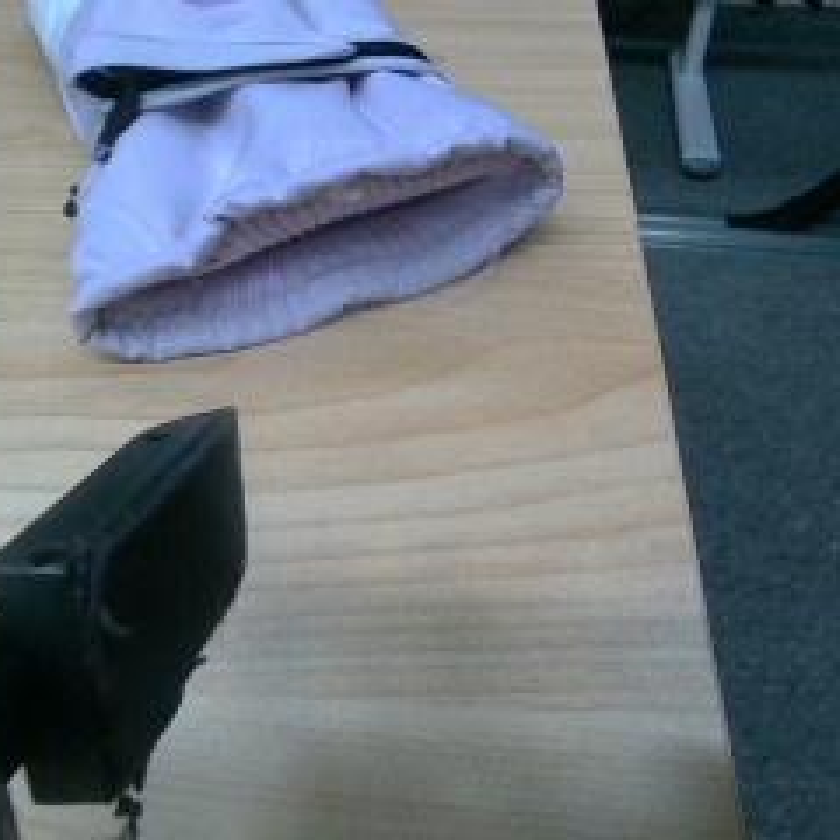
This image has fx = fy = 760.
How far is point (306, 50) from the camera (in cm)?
19.4
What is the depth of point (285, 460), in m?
0.15
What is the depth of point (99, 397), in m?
0.17
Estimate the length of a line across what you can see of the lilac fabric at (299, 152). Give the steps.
True size: about 10.3 cm
Opposite edges: (81, 182), (518, 123)
Size in pixels = sqrt((518 - 81)^2 + (182 - 123)^2) = 441 px
